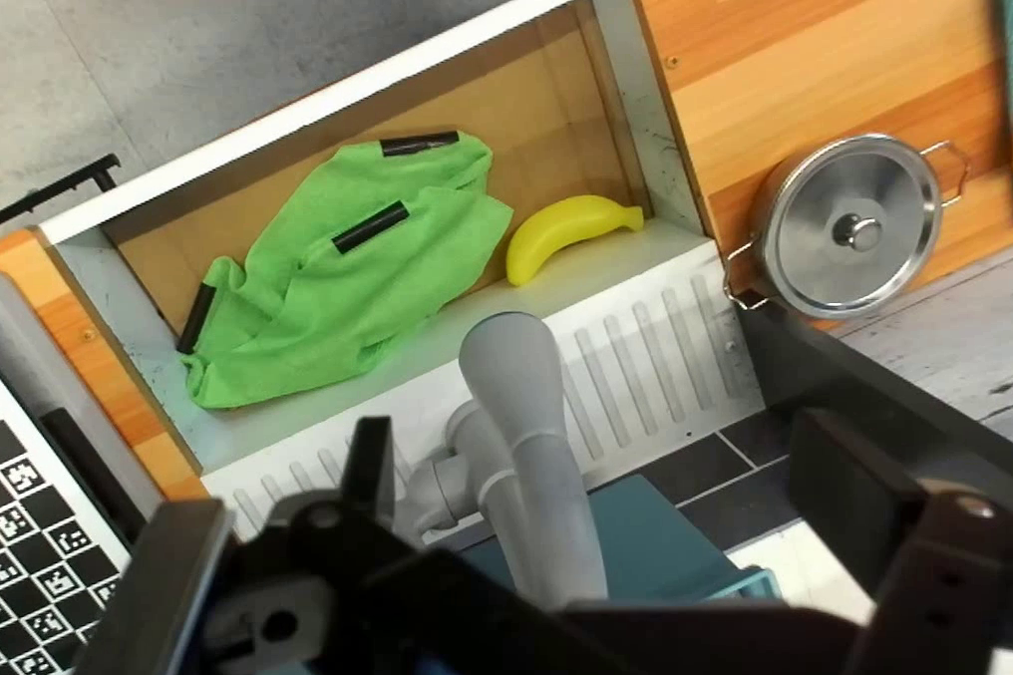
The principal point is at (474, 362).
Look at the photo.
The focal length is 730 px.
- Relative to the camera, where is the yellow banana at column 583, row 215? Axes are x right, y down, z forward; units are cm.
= [7.4, -9.2, 47.1]
